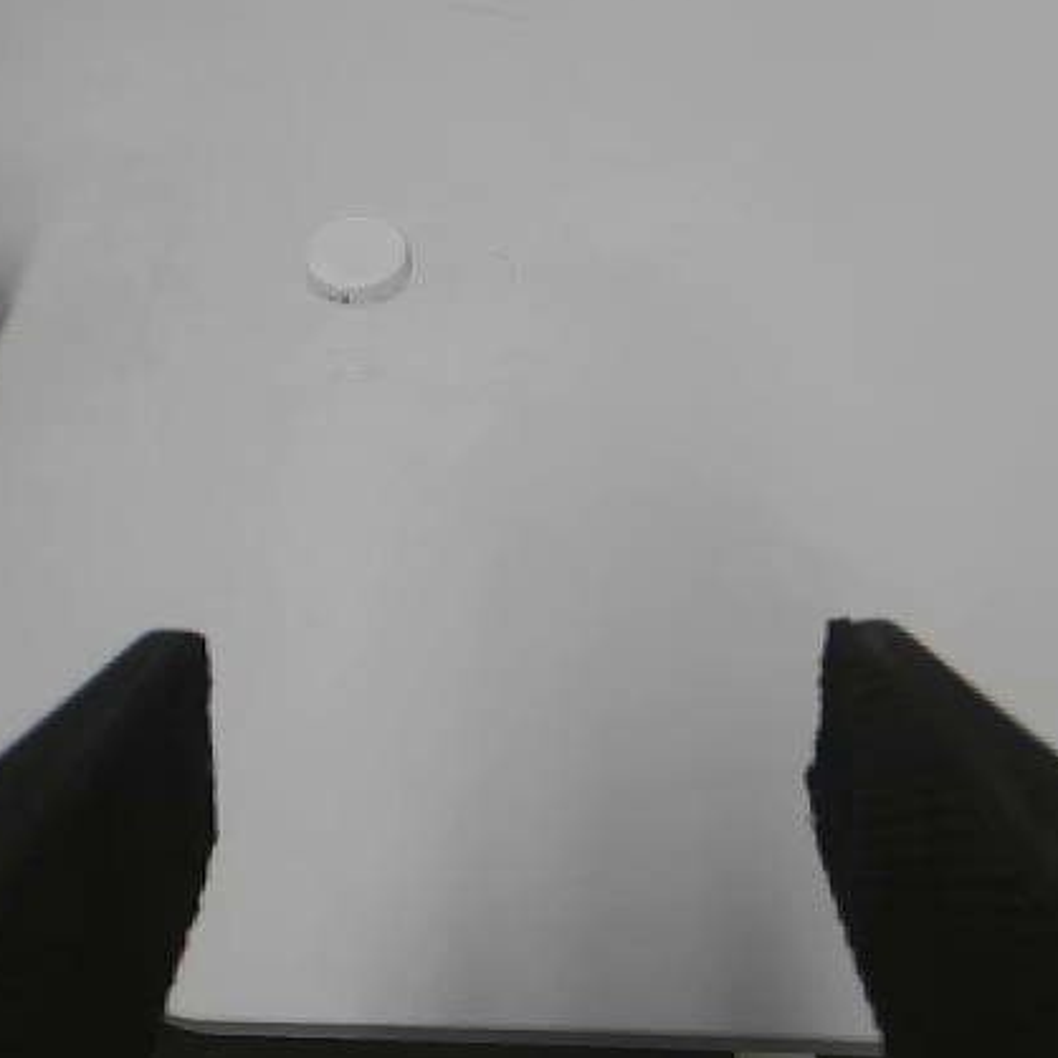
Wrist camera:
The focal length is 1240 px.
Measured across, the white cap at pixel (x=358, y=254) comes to 3.8 cm.
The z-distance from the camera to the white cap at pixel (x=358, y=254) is 47.4 cm.
